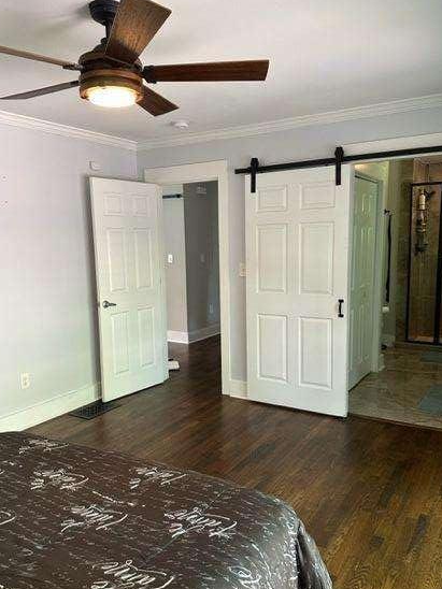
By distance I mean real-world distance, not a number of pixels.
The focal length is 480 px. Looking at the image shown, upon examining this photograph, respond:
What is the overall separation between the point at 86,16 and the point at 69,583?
7.11 feet

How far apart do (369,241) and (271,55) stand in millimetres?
2713

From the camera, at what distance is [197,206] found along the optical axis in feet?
22.5

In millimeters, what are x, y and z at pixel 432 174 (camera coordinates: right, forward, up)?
(2898, 6534, 1638)

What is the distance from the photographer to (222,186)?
173 inches

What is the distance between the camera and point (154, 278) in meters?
4.88

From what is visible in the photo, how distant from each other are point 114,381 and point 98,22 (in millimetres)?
3092

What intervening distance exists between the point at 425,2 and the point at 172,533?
2.25 metres

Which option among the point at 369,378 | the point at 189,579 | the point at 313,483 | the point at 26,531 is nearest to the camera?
the point at 189,579

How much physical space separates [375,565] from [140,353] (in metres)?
3.04

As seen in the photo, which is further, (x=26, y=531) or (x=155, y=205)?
(x=155, y=205)

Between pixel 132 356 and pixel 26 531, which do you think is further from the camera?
pixel 132 356

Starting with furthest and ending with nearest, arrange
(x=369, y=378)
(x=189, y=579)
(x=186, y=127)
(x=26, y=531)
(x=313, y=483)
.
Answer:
(x=369, y=378), (x=186, y=127), (x=313, y=483), (x=26, y=531), (x=189, y=579)

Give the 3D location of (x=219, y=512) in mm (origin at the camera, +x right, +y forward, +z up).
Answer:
(-3, 1467, -676)

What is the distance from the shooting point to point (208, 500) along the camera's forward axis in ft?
5.04

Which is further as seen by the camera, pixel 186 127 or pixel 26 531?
pixel 186 127

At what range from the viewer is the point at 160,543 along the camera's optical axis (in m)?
1.31

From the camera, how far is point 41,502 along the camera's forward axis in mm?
1537

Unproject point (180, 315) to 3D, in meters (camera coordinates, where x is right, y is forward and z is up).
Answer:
(-0.58, 6.82, -0.30)

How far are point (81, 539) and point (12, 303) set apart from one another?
278 centimetres

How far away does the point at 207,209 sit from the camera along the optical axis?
7.09m

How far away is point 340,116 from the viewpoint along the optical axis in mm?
3759

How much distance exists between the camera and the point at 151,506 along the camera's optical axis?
150cm
